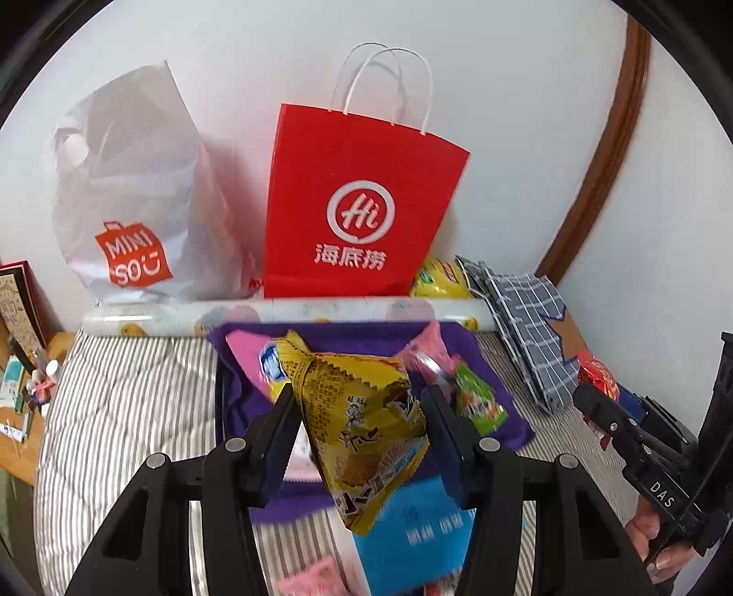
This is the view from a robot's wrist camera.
If I'm looking through this camera, how far away is the green packet at 479,404, in m? Use a full sentence.
The camera depth at the green packet at 479,404 is 0.276 m.
Which one is closer up, the purple towel at 347,337 or the yellow snack packet at 361,436? Use a full sentence.
In the depth comparison of the purple towel at 347,337 and the yellow snack packet at 361,436, the closer one is the yellow snack packet.
Is it the case that the spot at pixel 401,452 is closer to the camera than the spot at pixel 180,368?
yes
Which one is more in the foreground, the spot at pixel 561,419 or the spot at pixel 201,335? Use a full sentence.
Looking at the spot at pixel 561,419 and the spot at pixel 201,335, what sits nearer the lens is the spot at pixel 201,335.
At what distance from the camera does the spot at pixel 525,466 appear, in m? Use a full sentence.
From where the picture was taken, the spot at pixel 525,466 is about 0.068 m away.
depth from camera for the spot at pixel 488,300
Use m. Use a full sentence.
The depth of the spot at pixel 488,300 is 0.471 m.
How far is the spot at pixel 386,276 from where the picture was taken, in m? Use a full sentence.
The depth of the spot at pixel 386,276 is 0.403 m.
Please determine how far apart the purple towel at 347,337 and the yellow snack packet at 361,436 are. Use m. Use a full sentence.
The vector from the purple towel at 347,337 to the yellow snack packet at 361,436 has a length of 0.268 m.
